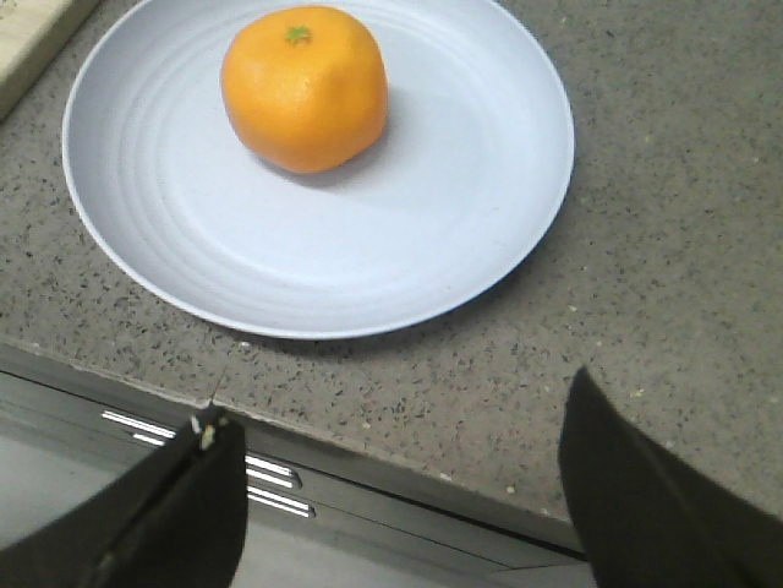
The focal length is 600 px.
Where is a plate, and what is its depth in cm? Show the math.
Location: (371, 245)
Edges: (64, 169), (570, 169)
Size in the image = 570 − 64 = 506 px
Actual size ≈ 21.7 cm
Depth = focal length × actual size / size in the image = 600 × 21.7 / 506 = 25.7 cm
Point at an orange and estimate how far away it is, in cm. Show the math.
Location: (302, 74)
Edges: (226, 109), (383, 69)
Size in the image = √((383 − 226)² + (109 − 69)²) = 162 px
Actual size ≈ 7.0 cm
Depth = focal length × actual size / size in the image = 600 × 7.0 / 162 = 25.9 cm
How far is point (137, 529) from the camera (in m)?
0.07
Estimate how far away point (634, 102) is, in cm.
32.8
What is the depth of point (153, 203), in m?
0.28
